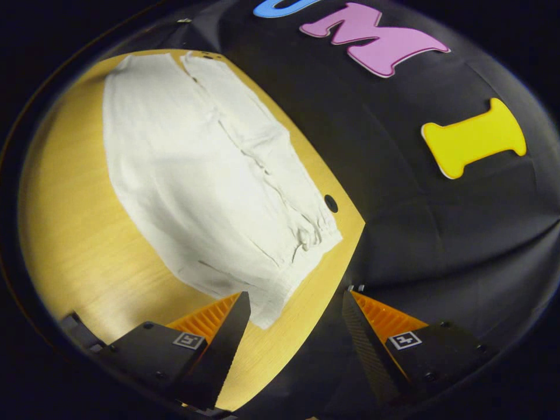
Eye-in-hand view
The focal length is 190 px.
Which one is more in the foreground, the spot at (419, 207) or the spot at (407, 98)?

the spot at (407, 98)

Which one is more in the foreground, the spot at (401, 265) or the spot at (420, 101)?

the spot at (420, 101)

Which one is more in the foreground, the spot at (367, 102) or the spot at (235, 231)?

the spot at (235, 231)

